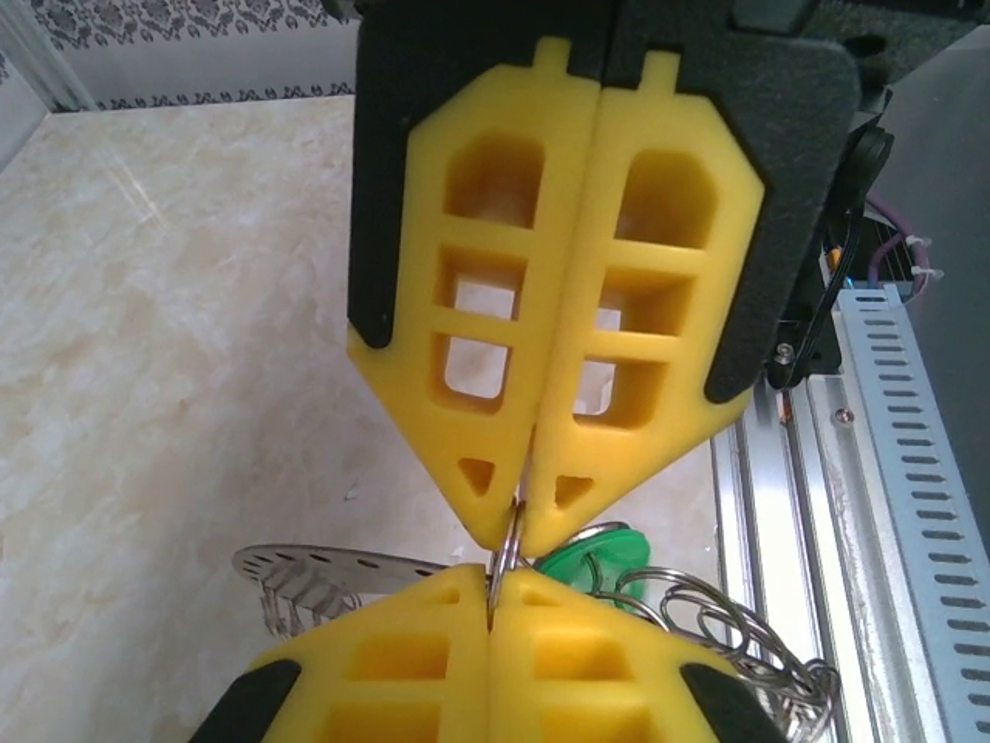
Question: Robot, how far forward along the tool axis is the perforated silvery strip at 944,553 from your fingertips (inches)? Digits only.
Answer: 6.7

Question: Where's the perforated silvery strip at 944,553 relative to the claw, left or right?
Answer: right

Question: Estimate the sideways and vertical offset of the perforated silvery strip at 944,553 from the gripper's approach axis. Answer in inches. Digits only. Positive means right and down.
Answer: (9.2, 5.7)

